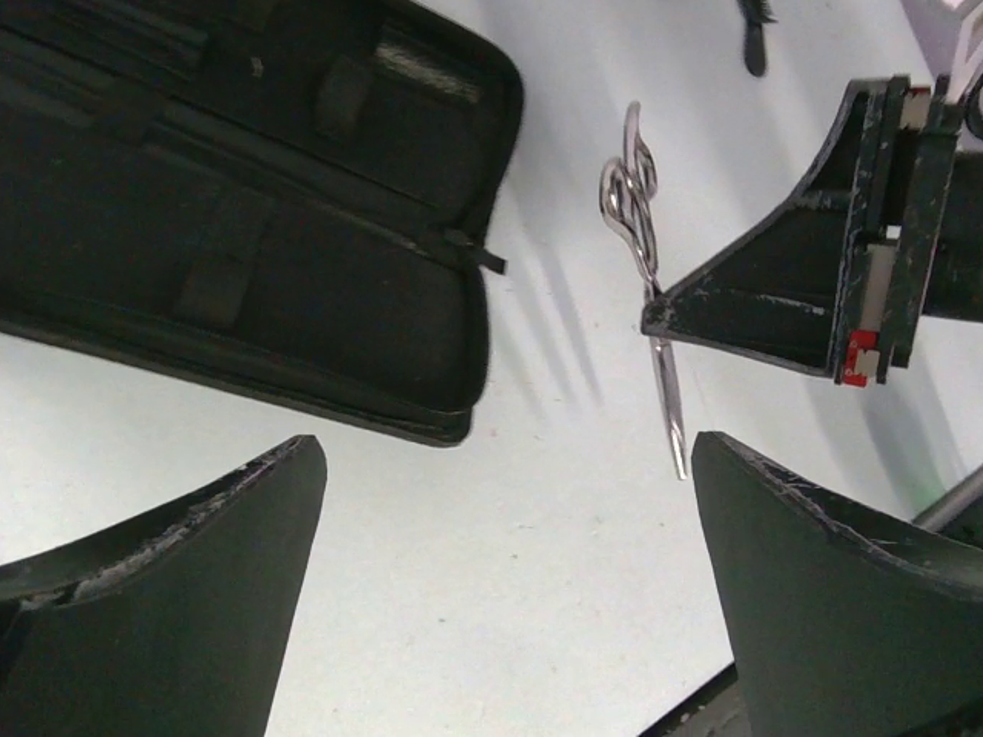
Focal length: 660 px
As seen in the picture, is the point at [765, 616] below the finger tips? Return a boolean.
True.
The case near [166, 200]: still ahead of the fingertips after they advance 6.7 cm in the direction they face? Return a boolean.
true
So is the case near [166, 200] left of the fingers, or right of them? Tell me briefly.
Horizontally, the case near [166, 200] is offset from the gripper to the left.
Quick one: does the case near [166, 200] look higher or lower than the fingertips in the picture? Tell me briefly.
In the picture, the case near [166, 200] appears higher than the fingertips.
